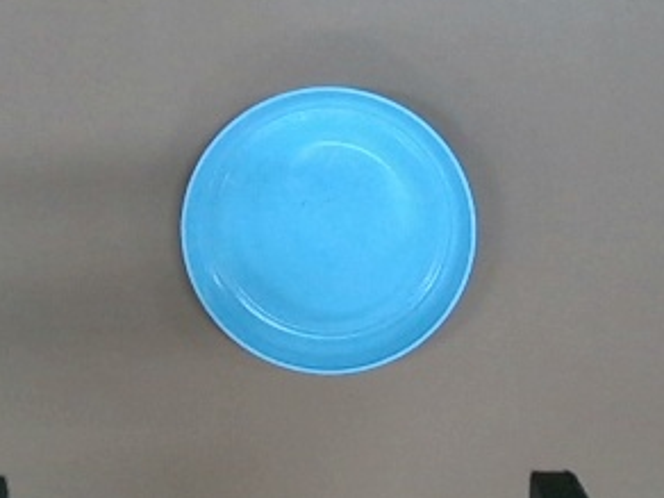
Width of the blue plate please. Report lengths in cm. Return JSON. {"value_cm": 19.7}
